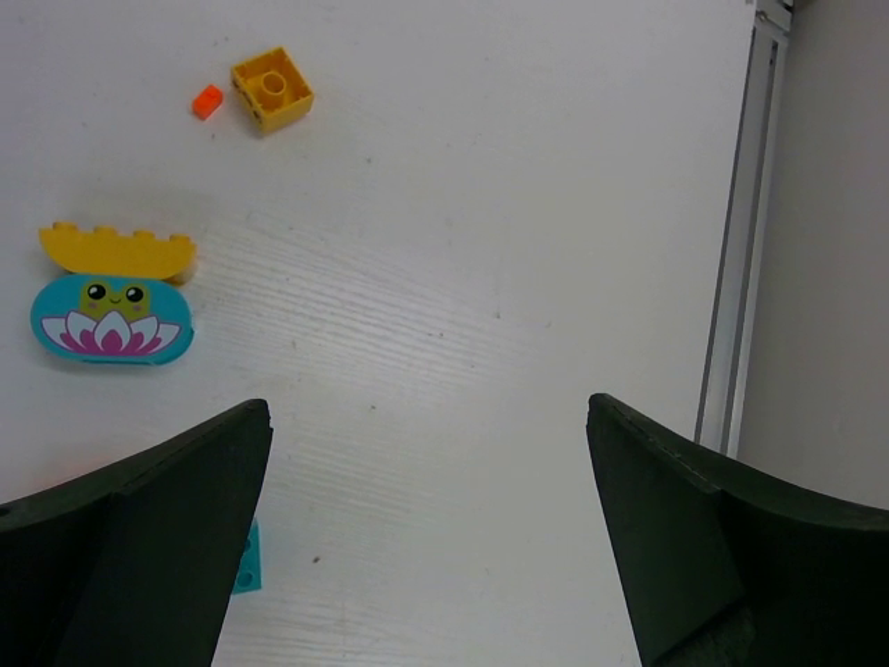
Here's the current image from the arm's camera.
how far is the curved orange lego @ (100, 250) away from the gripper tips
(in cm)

Looks like 18.8 cm.

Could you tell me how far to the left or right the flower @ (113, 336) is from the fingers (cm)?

I'd say 14.4 cm to the left.

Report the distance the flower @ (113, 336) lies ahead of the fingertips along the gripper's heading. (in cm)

About 7.6 cm.

